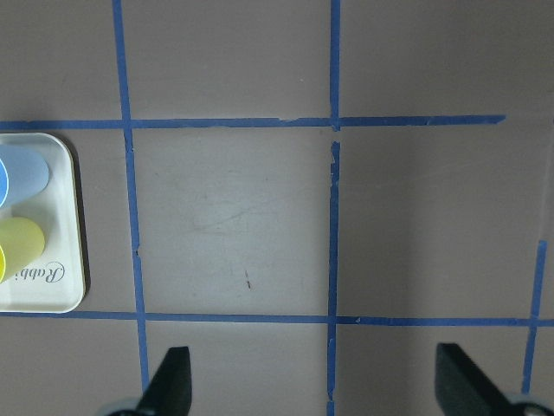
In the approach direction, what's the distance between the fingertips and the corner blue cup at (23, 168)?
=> 0.273 meters
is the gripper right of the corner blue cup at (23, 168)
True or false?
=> true
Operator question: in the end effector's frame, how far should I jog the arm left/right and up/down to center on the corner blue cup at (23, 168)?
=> left by 0.286 meters, up by 0.070 meters
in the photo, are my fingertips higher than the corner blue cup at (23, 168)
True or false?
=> false
